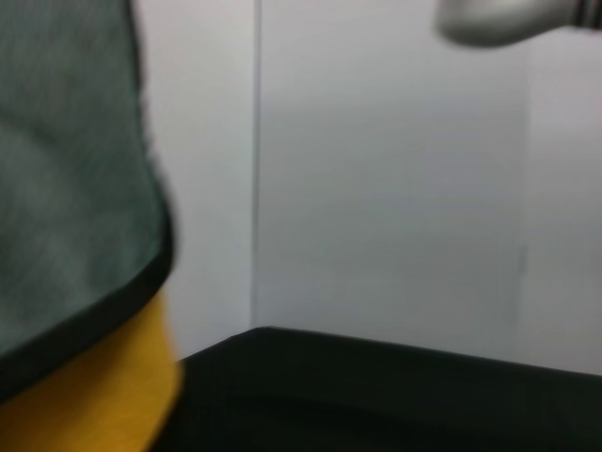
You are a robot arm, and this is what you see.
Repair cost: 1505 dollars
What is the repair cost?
The repair cost is 1505 dollars.

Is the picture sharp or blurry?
It is blurry.

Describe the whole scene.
A grey-green, fabric-like piece with a black edge fills the left side, with something yellow below it. Behind is a pale grey-white panelled surface with vertical seams, above a dark surface along the bottom. A blurry, rounded pale object pokes in at the top right.

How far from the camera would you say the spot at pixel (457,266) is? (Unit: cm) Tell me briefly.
It's 76 centimeters away.

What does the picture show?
A blurry close-up of a grey-green, black-edged piece and something yellow in front of a pale panelled surface and a dark surface.

